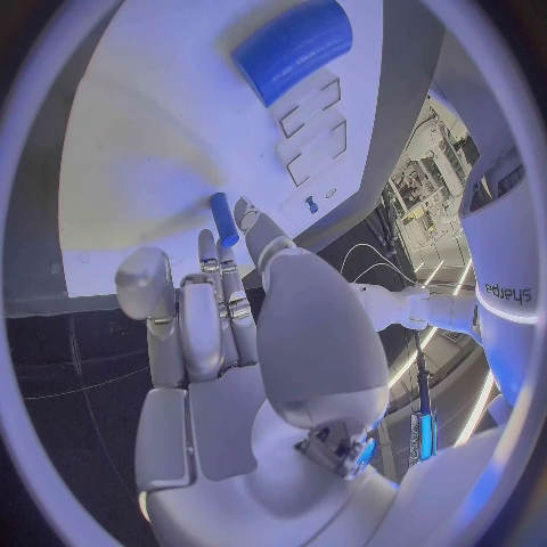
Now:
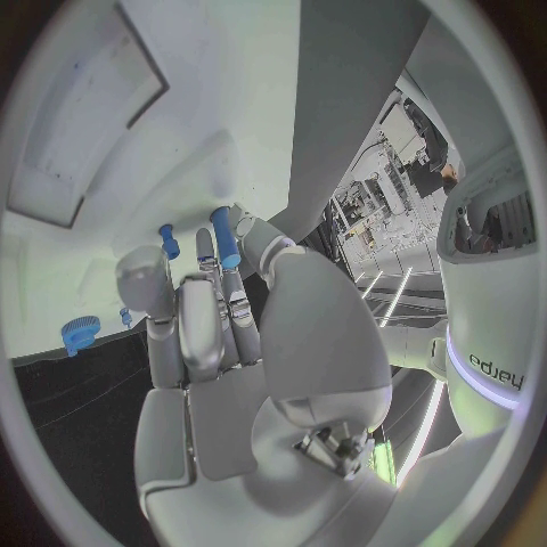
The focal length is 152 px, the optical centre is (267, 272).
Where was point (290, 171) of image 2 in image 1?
[363, 168]
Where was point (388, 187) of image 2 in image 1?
[444, 166]
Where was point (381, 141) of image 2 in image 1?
[432, 116]
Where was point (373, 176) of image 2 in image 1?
[428, 154]
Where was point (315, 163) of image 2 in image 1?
[376, 161]
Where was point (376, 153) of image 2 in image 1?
[429, 129]
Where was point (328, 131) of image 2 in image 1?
[384, 144]
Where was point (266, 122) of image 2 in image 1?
[356, 149]
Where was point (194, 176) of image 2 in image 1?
[327, 173]
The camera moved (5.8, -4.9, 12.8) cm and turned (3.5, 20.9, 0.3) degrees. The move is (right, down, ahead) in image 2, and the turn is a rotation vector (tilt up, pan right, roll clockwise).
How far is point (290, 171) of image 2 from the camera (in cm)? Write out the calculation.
Match in image 1: (363, 168)
Lens distortion: too large to triangulate
Depth by eye ≈ 15.4 cm
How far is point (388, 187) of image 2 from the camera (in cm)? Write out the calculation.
Match in image 1: (444, 166)
Lens distortion: too large to triangulate
Depth by eye ≈ 180.2 cm
